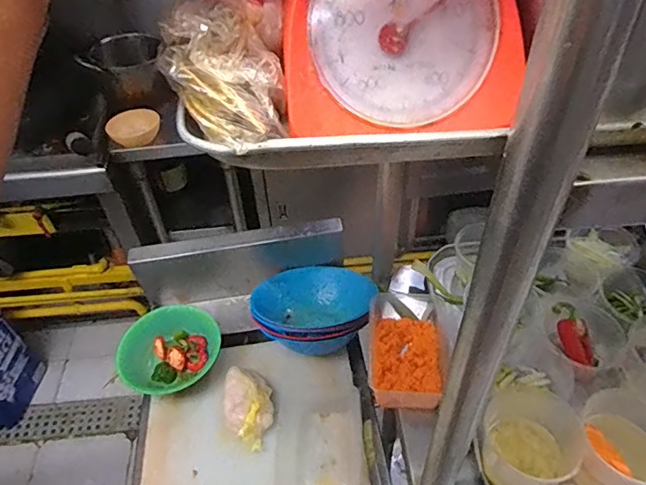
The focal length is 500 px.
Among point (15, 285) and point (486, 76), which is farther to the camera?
point (15, 285)

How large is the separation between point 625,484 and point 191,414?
620 millimetres

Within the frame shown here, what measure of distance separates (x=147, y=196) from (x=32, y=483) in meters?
0.929

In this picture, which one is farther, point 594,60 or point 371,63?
point 371,63

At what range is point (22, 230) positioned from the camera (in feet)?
4.563

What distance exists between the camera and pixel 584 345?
74.4 cm

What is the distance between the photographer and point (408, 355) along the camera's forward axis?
77.4 centimetres

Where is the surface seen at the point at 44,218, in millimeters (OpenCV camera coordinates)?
(-768, -65, 1371)

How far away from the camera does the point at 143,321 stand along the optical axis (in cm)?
88.3

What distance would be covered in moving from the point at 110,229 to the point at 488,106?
139.6 centimetres

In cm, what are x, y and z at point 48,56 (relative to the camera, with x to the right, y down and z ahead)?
(-77.3, -52.2, 140.0)

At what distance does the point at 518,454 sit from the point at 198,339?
1.810 feet

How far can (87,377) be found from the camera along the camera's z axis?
5.606 ft

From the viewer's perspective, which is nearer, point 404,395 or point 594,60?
point 594,60

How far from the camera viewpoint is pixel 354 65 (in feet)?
0.944

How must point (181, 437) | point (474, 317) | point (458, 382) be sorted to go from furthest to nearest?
1. point (181, 437)
2. point (458, 382)
3. point (474, 317)

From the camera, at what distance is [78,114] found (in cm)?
154.7

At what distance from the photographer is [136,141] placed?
1265 mm

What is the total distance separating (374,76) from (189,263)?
765mm

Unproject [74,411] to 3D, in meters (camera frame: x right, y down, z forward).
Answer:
(-0.817, 0.554, 1.636)

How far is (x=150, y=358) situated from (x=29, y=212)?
0.726 meters

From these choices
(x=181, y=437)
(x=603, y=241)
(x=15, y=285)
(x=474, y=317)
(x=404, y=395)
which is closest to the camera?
(x=474, y=317)

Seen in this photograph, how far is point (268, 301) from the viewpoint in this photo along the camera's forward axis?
0.903 meters
